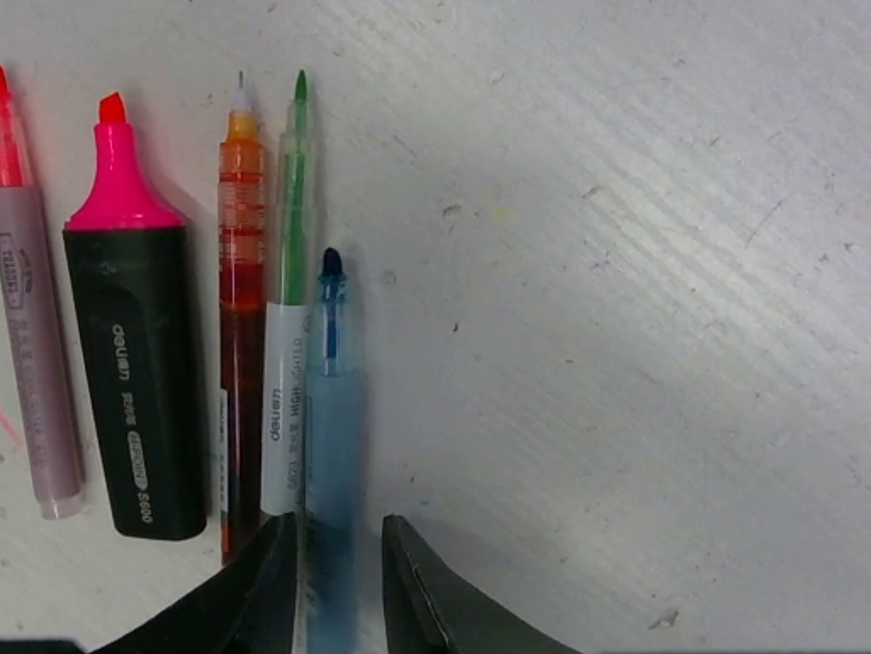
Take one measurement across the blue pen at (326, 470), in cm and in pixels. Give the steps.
Physical size ≈ 1.1 cm
Edge pixels: (308, 470), (359, 470)
Size in the image = 359 - 308 = 51 px
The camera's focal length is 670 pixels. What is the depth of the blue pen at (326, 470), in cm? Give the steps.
Distance = focal length × physical size / size in the image = 670 × 1.1 / 51 = 14.5 cm
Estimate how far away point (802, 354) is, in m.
0.127
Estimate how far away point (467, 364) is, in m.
0.142
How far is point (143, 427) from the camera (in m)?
0.150
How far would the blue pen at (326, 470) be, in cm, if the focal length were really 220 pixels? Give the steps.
Distance = focal length × physical size / size in the image = 220 × 1.1 / 51 = 4.7 cm
